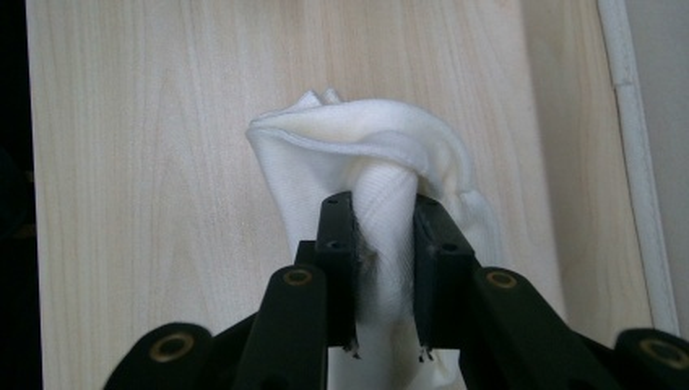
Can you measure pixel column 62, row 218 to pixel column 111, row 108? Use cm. 6
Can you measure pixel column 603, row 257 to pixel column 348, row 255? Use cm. 14
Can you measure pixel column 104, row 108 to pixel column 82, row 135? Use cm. 2
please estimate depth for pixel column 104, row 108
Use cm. 17
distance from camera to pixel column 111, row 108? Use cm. 17
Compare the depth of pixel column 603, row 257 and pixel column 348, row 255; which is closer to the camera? pixel column 348, row 255
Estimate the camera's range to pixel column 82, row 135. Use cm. 17
